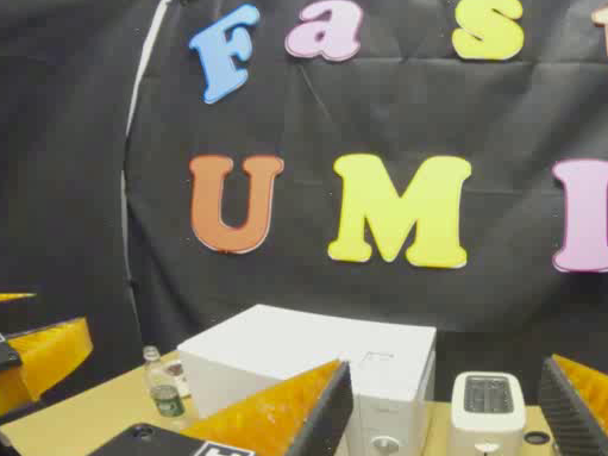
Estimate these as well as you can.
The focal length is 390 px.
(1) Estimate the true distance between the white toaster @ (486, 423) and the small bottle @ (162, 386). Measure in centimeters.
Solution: Approximately 54.5cm
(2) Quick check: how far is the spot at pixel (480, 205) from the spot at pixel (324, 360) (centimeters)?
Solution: Approximately 55.9cm
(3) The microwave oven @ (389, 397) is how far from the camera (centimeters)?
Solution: Approximately 46.9cm
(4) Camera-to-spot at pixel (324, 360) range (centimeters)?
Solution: Approximately 58.7cm
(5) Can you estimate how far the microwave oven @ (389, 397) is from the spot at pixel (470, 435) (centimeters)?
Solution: Approximately 15.9cm
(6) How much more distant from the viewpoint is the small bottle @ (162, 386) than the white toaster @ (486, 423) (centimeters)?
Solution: Approximately 12.5cm
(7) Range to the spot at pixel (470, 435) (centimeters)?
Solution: Approximately 46.3cm
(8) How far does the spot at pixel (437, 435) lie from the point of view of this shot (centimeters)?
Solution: Approximately 63.8cm
